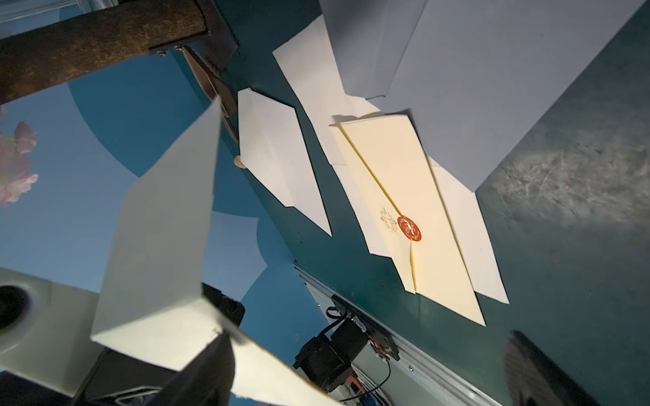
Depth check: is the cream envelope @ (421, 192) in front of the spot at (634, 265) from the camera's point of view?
Nope

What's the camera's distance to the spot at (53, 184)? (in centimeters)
65.0 cm

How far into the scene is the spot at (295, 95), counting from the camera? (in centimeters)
33.6 cm

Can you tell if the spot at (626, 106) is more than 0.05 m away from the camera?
Yep

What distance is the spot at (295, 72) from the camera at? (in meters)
0.305 m

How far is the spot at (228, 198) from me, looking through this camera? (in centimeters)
78.7 cm

